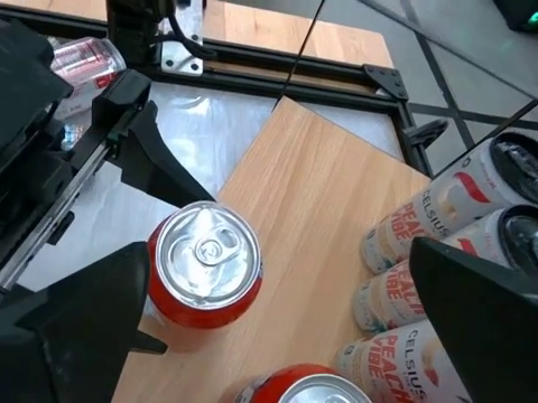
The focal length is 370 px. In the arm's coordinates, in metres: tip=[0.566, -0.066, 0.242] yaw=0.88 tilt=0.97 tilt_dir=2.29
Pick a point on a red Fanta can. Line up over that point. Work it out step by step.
Red Fanta can: at (205, 263)
Where the gripper would land: (198, 369)
Gap right in the picture: about -0.014 m
Gap up in the picture: about 0.028 m
Picture right, in the arm's axes = (cos(yaw), sin(yaw)) = (cos(0.88), sin(0.88)) = (0.637, 0.771)
Picture up, in the arm's axes = (-sin(yaw), cos(yaw)) = (-0.771, 0.637)
Move = gap right * picture right + gap up * picture up = -0.014 * (0.637, 0.771) + 0.028 * (-0.771, 0.637) = (-0.031, 0.007) m
New position = tip + move = (0.566, -0.066) + (-0.031, 0.007) = (0.535, -0.059) m
Distance to move = sqrt((-0.031)^2 + 0.007^2) = 0.032 m
Already lined up (within 0.02 m)? 0.032 >= 0.02, so no
